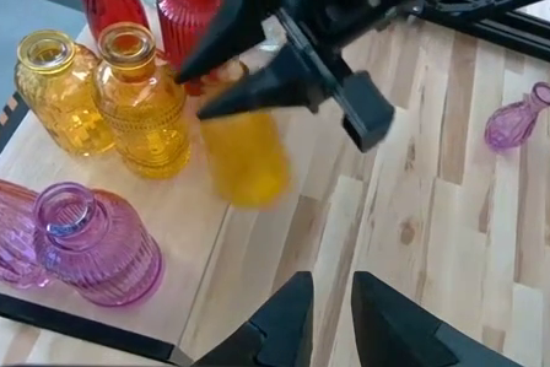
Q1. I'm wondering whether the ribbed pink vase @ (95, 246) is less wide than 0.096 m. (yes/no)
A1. Yes.

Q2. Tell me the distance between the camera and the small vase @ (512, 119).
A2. 0.561 m.

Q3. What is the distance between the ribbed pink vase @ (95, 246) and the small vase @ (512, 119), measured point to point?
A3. 0.560 m.

